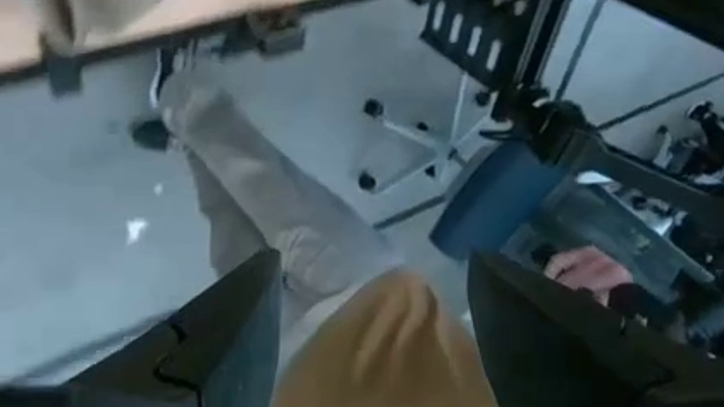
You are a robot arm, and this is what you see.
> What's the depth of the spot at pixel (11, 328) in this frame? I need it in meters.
Its depth is about 1.670 m.
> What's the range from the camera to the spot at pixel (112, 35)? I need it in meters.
Close to 0.430 m.
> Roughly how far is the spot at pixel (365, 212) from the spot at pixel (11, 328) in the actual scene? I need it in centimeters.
Close to 136.6 cm.
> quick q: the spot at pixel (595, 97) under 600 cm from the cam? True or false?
True.
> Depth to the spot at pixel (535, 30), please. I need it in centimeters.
The spot at pixel (535, 30) sits about 80.8 cm away.
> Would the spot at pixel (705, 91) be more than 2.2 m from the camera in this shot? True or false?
True.
